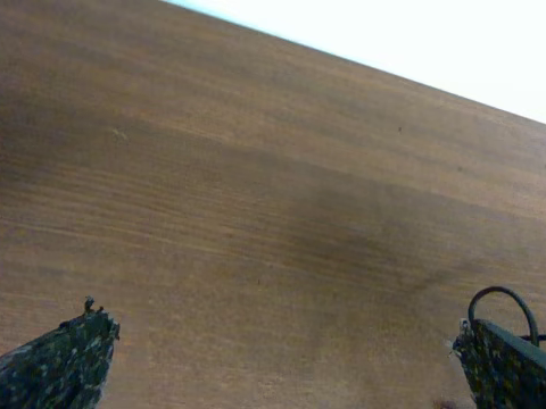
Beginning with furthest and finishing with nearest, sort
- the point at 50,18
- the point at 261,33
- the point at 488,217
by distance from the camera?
the point at 261,33
the point at 488,217
the point at 50,18

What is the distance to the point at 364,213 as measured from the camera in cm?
32.6

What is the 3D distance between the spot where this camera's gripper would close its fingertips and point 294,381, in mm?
182

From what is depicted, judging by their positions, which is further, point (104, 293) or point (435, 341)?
point (435, 341)

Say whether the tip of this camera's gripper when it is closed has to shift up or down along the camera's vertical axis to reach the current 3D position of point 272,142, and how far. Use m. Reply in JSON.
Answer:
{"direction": "up", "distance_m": 0.090}

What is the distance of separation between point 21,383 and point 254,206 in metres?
0.24

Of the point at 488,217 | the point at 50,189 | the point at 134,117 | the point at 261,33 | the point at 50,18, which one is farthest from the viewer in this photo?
the point at 261,33

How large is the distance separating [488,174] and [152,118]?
343 millimetres

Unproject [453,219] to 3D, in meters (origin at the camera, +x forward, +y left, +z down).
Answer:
(0.346, -0.175, 0.015)

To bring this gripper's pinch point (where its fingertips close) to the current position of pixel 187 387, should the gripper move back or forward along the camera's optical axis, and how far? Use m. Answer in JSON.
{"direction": "forward", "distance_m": 0.144}

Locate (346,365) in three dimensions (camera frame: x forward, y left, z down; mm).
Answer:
(267, -54, 118)

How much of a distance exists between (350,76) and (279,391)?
12.32 inches

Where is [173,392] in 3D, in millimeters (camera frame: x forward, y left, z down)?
(236, 62, 119)

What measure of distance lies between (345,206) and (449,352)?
14.7 cm

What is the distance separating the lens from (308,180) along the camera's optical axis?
327mm

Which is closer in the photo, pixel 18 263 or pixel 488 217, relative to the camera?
pixel 18 263

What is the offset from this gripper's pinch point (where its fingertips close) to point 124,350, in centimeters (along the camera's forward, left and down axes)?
(14.5, 9.9, 5.9)

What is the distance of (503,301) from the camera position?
1.054 feet

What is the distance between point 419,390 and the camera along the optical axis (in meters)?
0.27

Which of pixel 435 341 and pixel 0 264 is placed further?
pixel 435 341

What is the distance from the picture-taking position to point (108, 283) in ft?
0.83

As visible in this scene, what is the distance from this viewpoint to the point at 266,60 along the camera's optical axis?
374 millimetres

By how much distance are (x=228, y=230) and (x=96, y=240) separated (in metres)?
0.09

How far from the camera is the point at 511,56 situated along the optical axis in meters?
0.37

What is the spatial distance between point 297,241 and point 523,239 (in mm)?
243

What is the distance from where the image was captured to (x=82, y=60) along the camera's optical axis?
32.3cm

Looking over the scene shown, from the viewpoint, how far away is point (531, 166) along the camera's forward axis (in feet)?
1.33
